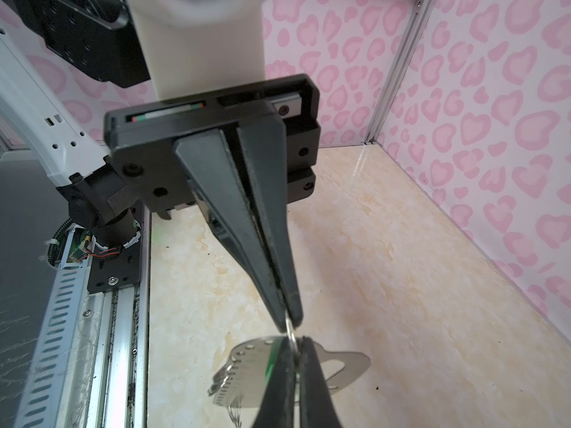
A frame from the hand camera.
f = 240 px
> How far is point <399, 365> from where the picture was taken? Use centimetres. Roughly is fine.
Estimated at 37 centimetres.
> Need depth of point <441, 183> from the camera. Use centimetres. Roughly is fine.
It's roughly 66 centimetres from the lens.
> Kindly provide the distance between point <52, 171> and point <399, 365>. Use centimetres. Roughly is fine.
Estimated: 55 centimetres.
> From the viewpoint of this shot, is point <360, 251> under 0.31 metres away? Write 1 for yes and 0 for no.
0
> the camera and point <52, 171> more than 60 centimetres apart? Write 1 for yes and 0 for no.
0
